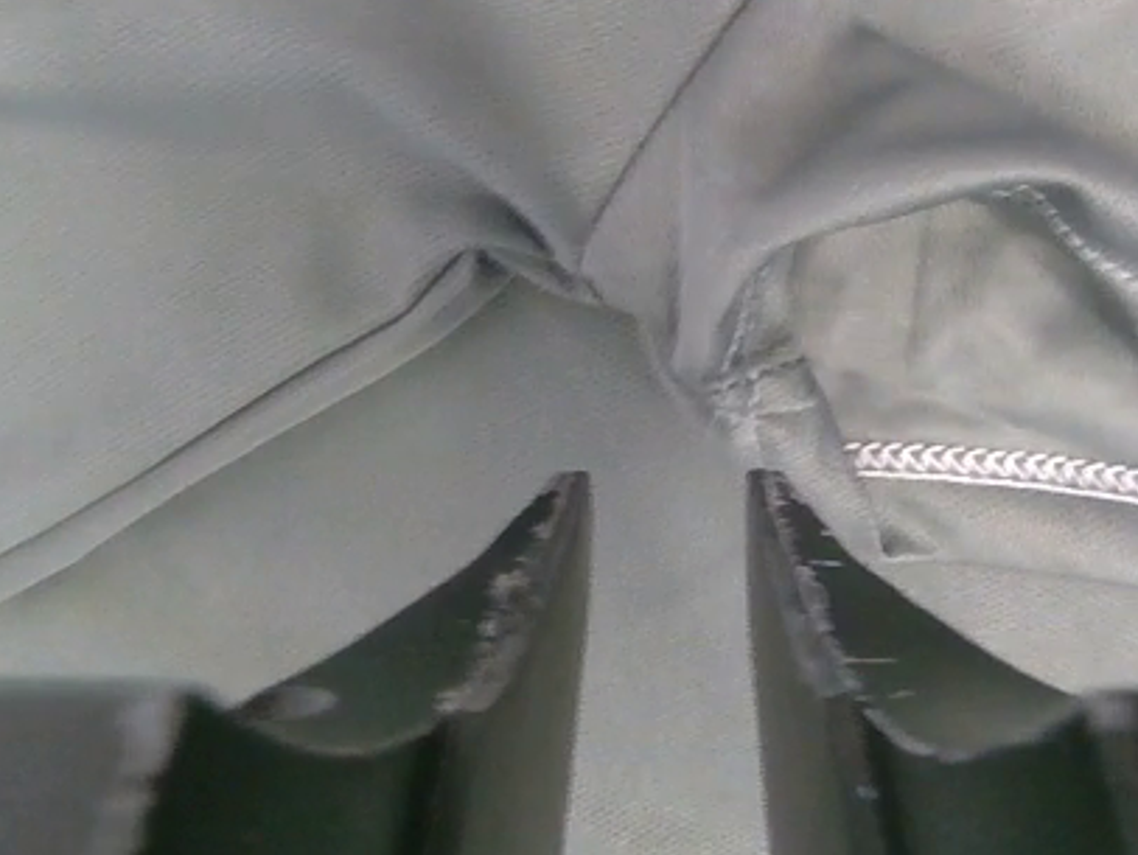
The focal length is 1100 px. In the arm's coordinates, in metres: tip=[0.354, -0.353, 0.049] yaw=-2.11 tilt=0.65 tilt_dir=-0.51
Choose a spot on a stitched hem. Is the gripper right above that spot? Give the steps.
Stitched hem: pixel (1088, 483)
Spot straight below the gripper: (670, 432)
Gap right in the image ≈ 0.067 m
Gap up in the image ≈ -0.007 m
Image right, in the arm's axes = (cos(yaw), sin(yaw)) = (cos(-2.11), sin(-2.11)) = (-0.513, -0.858)
Image up, in the arm's axes = (-sin(yaw), cos(yaw)) = (0.858, -0.513)
Move = gap right × image right + gap up × image up = 0.067 × (-0.513, -0.858) + (-0.007) × (0.858, -0.513) = (-0.040, -0.054) m
Goal = tip + move = (0.354, -0.353) + (-0.040, -0.054) = (0.314, -0.407) m
Distance to move = √((-0.040)² + (-0.054)²) = 0.067 m
Lined up (within 0.02 m)? 0.067 ≥ 0.02, so no
